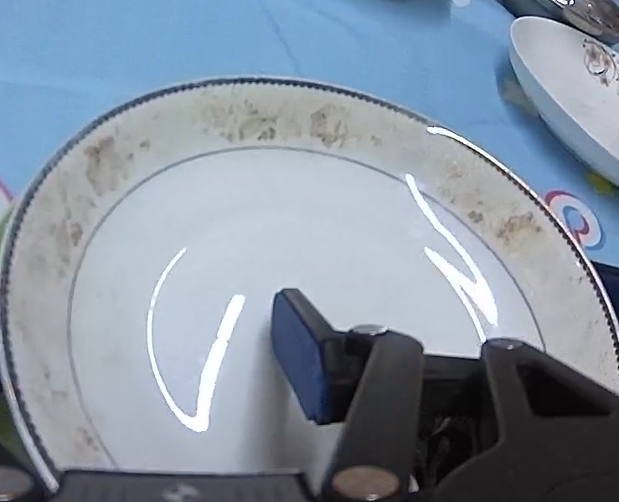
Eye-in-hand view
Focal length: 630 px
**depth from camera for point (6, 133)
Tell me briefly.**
Point (6, 133) sits about 0.197 metres away.

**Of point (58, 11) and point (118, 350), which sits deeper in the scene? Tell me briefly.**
Point (58, 11) is the more distant one.

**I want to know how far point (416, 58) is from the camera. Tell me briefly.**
Approximately 0.350 metres.

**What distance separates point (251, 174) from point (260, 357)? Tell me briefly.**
0.057 metres or so.

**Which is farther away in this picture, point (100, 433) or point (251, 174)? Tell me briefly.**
Point (251, 174), I'd say.

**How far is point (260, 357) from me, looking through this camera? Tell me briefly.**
Its depth is about 0.160 metres.

